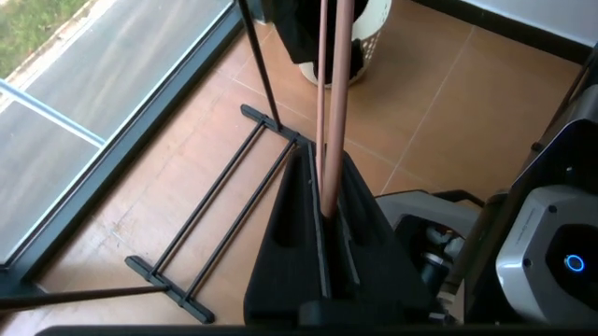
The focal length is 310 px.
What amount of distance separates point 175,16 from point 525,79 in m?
1.516

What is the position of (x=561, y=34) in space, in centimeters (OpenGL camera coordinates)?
(109.7, 55.8, -125.0)

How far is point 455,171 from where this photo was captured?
1.185 metres

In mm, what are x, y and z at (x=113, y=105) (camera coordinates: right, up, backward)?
(-742, 259, -1230)

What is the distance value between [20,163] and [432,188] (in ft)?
4.816

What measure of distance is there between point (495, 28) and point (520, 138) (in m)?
0.544

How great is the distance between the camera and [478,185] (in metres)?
1.157

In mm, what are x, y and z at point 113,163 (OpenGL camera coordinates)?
(-766, 20, -1269)

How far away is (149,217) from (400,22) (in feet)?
4.738

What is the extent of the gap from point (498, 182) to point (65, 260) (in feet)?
5.657

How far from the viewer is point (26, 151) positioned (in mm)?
1019

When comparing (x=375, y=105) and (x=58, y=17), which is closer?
(x=58, y=17)

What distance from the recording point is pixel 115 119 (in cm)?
127.5

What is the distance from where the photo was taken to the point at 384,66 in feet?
4.520

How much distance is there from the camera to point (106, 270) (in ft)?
3.870

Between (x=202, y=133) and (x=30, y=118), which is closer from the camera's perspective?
(x=30, y=118)

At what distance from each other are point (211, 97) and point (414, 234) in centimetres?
104.4

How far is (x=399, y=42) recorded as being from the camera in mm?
1421

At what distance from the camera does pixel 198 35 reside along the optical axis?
144.6 centimetres

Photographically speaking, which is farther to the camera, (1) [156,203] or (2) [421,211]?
(1) [156,203]

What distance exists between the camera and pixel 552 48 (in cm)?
129.3
